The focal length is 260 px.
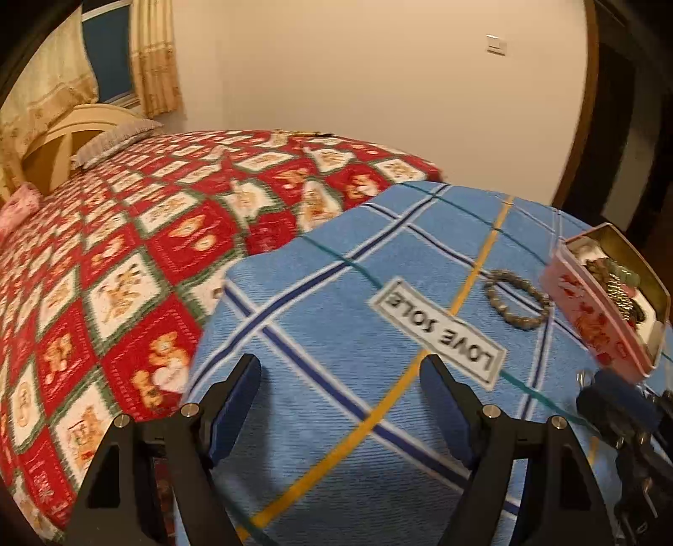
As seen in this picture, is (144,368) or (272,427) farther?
(144,368)

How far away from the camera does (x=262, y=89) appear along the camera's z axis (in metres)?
1.37

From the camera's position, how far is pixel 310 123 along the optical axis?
1.42 metres

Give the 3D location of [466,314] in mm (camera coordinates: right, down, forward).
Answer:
(93, 18, 173)

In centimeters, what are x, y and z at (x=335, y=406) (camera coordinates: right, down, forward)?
(-0.2, 5.9, 12.1)

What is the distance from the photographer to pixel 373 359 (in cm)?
14.3

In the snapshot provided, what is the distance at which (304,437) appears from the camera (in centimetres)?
10.9

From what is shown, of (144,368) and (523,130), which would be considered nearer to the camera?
(144,368)

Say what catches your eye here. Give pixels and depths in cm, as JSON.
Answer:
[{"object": "red bear-print bedspread", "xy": [126, 261], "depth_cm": 20.4}, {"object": "blue checked blanket", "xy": [337, 319], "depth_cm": 15.4}]

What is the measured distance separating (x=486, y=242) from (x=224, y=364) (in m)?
0.25

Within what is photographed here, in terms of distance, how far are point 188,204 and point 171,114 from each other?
2.04 m

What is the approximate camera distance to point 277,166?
0.34 m

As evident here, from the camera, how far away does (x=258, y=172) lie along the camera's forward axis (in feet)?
1.07

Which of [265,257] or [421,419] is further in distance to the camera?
[265,257]

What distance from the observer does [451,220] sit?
240 millimetres

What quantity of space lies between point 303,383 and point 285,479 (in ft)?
0.17

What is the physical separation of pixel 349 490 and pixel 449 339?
111mm

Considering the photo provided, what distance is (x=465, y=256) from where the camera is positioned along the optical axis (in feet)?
0.69
